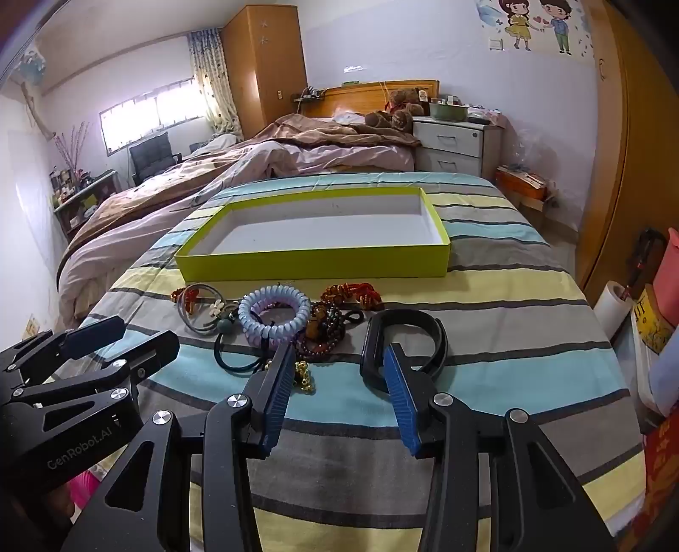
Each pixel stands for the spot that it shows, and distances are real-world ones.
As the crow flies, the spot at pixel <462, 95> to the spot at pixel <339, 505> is 74.4 inches.
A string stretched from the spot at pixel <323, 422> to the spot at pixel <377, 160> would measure 46.4 inches.
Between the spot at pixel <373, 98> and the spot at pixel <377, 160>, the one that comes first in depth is the spot at pixel <377, 160>.
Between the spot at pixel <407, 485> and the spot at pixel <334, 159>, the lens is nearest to the spot at pixel <407, 485>.
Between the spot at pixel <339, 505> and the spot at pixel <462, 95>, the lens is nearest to the spot at pixel <339, 505>.
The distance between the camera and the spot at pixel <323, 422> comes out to 5.2 inches.
